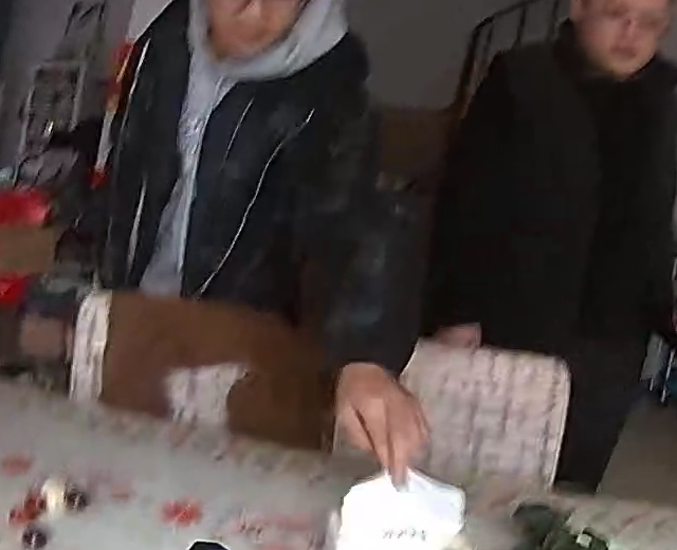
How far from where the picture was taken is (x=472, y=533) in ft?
2.364

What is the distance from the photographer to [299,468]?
0.851 meters

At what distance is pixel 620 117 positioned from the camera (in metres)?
1.169

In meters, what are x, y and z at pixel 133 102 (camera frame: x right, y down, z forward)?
(-0.363, -0.302, 1.070)

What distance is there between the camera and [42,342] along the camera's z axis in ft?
8.646

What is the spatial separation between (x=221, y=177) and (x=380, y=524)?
630 mm

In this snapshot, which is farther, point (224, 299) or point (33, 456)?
point (224, 299)

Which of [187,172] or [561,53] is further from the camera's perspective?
[561,53]

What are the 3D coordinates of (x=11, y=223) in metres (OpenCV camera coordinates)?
(-1.496, -0.272, 2.690)

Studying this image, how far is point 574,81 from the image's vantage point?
118.8 cm

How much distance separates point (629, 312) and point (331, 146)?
71.0 cm

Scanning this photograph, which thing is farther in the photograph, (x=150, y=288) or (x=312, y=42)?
(x=150, y=288)

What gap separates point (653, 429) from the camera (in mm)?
3270

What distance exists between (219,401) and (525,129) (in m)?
0.751

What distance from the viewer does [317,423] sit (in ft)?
3.708

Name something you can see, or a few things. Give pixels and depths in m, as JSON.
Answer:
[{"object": "white tissue box", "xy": [409, 548], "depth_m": 0.584}]

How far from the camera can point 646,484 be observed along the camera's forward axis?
257.8cm

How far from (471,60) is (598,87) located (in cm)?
370.7
